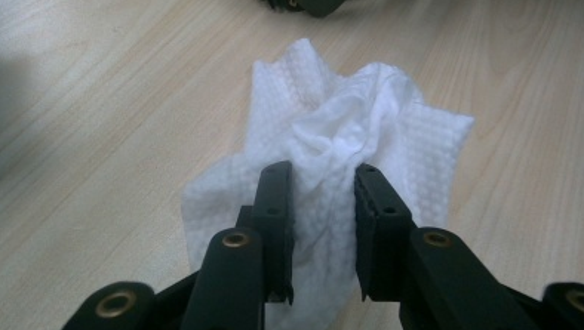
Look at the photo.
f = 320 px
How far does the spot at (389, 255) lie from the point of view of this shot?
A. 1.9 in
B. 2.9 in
B
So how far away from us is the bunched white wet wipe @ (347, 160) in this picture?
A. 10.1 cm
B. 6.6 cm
A
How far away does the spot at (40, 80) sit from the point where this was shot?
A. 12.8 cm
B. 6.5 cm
A
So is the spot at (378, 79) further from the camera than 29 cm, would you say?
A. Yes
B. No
B
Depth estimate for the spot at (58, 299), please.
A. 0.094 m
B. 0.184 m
A
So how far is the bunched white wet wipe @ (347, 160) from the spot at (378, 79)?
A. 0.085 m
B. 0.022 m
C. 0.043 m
C
